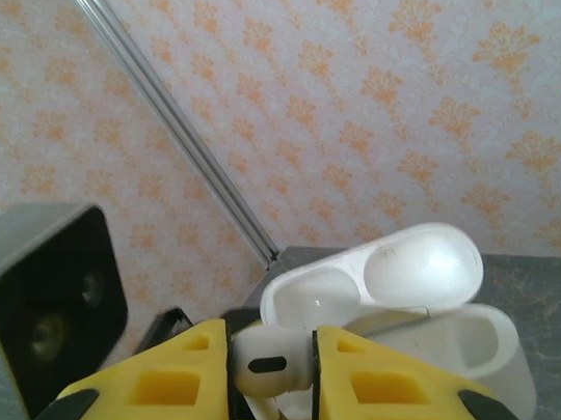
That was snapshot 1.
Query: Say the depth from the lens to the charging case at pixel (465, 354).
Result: 9.9 cm
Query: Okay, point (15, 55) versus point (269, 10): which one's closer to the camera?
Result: point (269, 10)
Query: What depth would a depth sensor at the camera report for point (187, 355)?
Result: 7.5 cm
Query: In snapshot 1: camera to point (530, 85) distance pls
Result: 40.3 cm
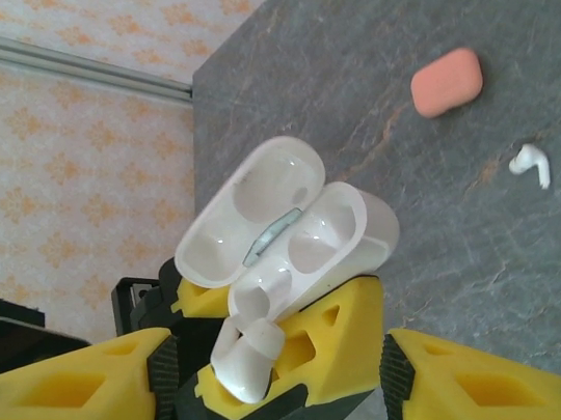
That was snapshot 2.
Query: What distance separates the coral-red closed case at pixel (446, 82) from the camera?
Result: 33.0 cm
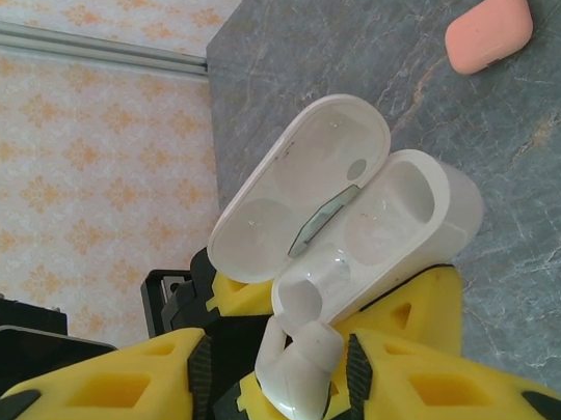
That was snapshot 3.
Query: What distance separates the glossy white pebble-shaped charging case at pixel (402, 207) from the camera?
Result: 9.5 cm
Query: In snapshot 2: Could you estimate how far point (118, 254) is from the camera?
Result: 73.6 cm
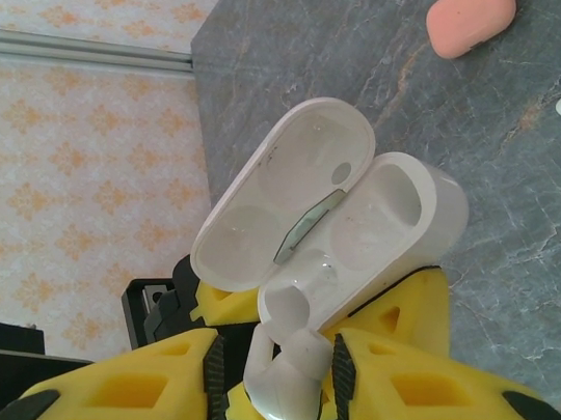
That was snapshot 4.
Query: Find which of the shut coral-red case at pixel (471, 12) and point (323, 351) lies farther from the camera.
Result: the shut coral-red case at pixel (471, 12)
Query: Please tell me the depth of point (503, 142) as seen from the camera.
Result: 27.8 cm
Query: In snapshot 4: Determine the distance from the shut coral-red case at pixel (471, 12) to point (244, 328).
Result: 25.8 cm
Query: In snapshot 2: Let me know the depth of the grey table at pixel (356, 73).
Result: 44.2 cm
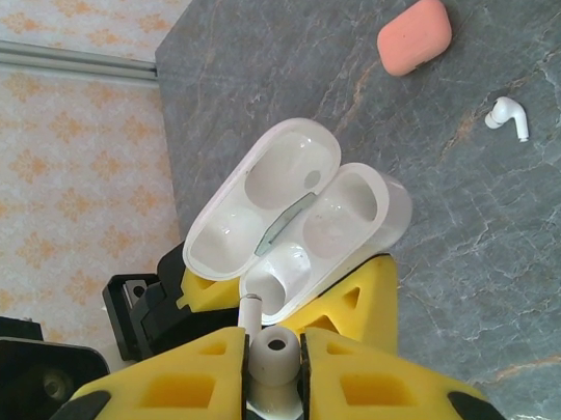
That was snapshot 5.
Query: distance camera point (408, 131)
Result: 34.1 cm
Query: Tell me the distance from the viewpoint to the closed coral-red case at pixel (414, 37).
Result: 30.6 cm
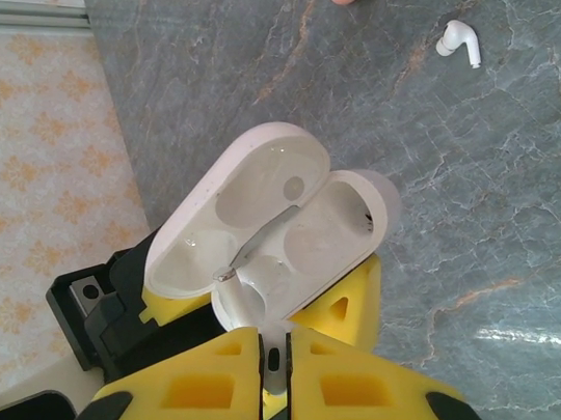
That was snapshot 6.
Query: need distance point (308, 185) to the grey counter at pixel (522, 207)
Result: 21.8 cm
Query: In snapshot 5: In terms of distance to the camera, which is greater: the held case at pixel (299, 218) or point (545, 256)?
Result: point (545, 256)
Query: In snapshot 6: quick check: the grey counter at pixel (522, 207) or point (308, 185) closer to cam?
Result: point (308, 185)
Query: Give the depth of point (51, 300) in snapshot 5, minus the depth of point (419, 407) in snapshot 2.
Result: 58.7 cm
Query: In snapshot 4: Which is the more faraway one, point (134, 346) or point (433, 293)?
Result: point (134, 346)
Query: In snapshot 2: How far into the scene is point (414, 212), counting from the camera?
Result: 37.5 cm
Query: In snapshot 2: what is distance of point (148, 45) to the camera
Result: 70.2 cm
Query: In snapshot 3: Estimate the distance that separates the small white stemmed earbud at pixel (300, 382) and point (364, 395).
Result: 1.7 cm
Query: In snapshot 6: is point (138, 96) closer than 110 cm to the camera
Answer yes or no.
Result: yes
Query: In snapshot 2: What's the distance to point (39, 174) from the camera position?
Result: 68.1 cm
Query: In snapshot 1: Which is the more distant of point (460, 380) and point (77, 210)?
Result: point (77, 210)
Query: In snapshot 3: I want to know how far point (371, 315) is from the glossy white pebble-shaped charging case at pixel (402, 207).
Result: 2.8 cm
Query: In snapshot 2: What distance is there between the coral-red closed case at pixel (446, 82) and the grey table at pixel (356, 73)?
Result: 13.3 cm
